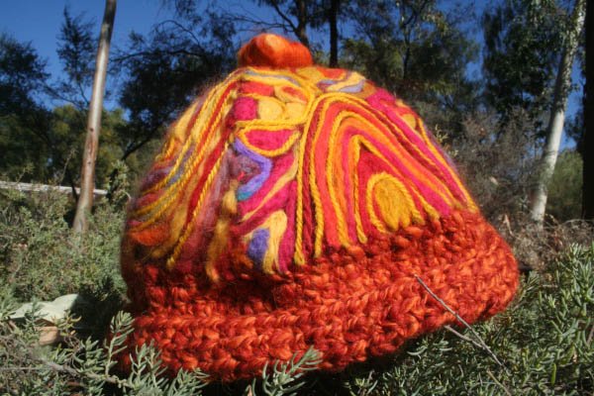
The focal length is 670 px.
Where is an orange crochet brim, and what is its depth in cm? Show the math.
Pixel: (330, 300)
Opposite edges: (131, 342), (514, 264)
Apparent size = √((514 - 131)² + (342 - 264)²) = 391 px
Physical size ≈ 22.6 cm
Distance from the camera = focal length × physical size / apparent size = 670 × 22.6 / 391 = 38.7 cm
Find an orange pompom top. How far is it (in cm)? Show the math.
Pixel: (274, 52)
Opposite edges: (239, 51), (311, 54)
Apparent size = √((311 - 239)² + (54 - 51)²) = 72 px
Physical size ≈ 5.2 cm
Distance from the camera = focal length × physical size / apparent size = 670 × 5.2 / 72 = 48.4 cm
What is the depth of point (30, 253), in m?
0.672
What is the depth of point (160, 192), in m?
0.430
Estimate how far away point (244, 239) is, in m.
0.387
